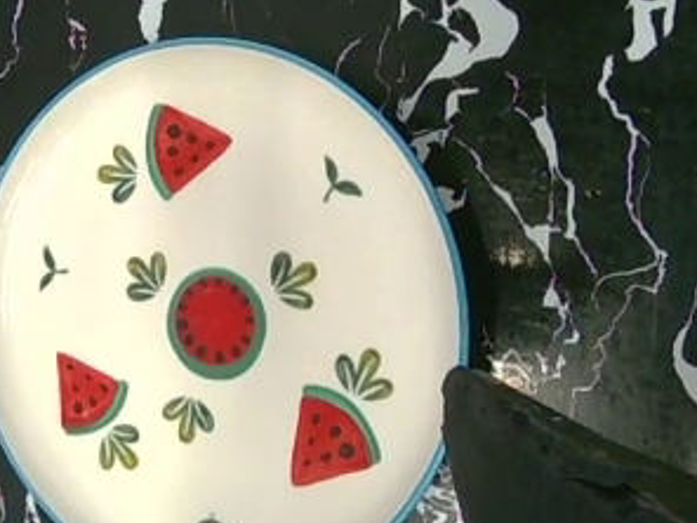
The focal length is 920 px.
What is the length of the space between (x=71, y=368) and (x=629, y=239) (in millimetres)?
214

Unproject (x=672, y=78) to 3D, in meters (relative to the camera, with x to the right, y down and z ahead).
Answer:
(0.096, -0.055, 0.296)

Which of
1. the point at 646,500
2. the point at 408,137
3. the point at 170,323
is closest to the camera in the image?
the point at 646,500

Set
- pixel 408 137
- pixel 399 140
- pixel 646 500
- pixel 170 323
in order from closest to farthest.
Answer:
pixel 646 500, pixel 399 140, pixel 408 137, pixel 170 323

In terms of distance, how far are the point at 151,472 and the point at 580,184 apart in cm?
18.9

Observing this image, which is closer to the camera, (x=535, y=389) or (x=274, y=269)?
(x=535, y=389)

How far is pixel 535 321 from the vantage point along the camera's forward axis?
1.022 feet

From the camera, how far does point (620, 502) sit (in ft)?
0.317

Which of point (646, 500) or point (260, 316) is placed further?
point (260, 316)

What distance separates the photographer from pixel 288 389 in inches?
13.10

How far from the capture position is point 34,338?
368 millimetres

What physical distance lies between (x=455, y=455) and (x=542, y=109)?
0.602 feet

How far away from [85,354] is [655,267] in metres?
0.211

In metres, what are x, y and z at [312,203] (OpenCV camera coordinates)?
(-0.014, -0.020, 0.327)

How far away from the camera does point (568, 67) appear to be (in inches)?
12.02

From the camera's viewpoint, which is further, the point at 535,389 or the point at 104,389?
the point at 104,389

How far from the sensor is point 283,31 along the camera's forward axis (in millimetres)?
337

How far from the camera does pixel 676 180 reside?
0.297m

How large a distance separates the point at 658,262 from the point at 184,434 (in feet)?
0.577

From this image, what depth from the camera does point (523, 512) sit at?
120mm

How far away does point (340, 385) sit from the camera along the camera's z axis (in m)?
0.326

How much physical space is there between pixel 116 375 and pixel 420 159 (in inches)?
5.71

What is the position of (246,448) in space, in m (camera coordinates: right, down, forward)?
(-0.038, 0.069, 0.339)
